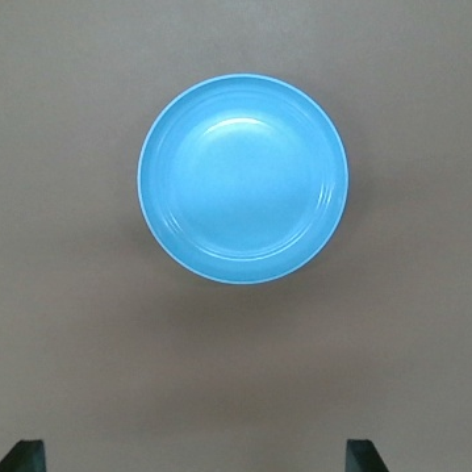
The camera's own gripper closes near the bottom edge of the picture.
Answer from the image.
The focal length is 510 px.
Suppose you drive the end effector forward by 70 centimeters. Would you still come up short of the blue plate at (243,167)?
1: No
2: Yes
Answer:
1
Does aligning the hand with the blue plate involve moving right?
1: Yes
2: No
Answer:
1
wrist camera vertical offset from the tool axis to the blue plate
1: up 12 centimeters
2: down 12 centimeters
Answer:
1
